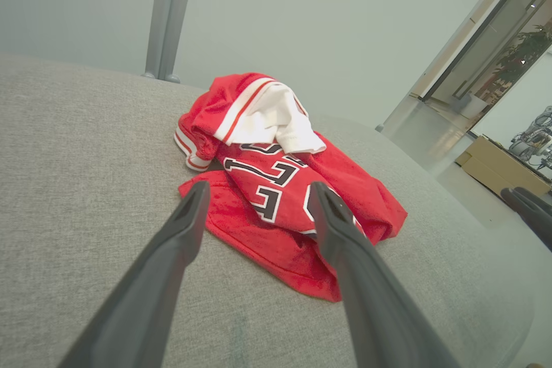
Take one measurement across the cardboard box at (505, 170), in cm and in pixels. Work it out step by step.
Physical size: about 30.1 cm
Endpoints: (491, 190), (515, 157)
Size in the image = sqrt((515 - 491)^2 + (190 - 157)^2) = 41 px
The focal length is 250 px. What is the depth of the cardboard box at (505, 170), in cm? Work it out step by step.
Depth = focal length * physical size / size in the image = 250 * 30.1 / 41 = 183.5 cm
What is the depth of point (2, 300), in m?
0.122
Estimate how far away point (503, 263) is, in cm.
38.5
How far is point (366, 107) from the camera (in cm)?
105.1
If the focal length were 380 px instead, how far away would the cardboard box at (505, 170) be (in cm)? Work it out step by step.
Depth = focal length * physical size / size in the image = 380 * 30.1 / 41 = 279.0 cm
